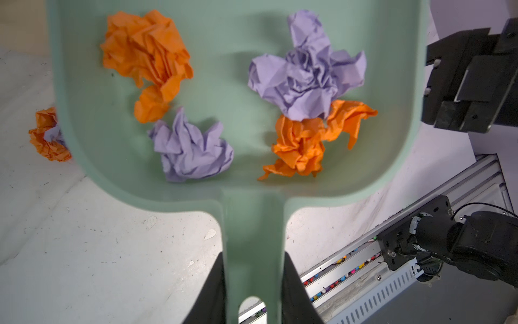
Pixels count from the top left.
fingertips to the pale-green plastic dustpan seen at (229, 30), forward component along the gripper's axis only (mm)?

52 millimeters.

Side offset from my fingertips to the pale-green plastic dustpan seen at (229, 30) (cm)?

Left 1.2 centimeters.

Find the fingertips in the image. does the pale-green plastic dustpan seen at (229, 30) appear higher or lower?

Higher.

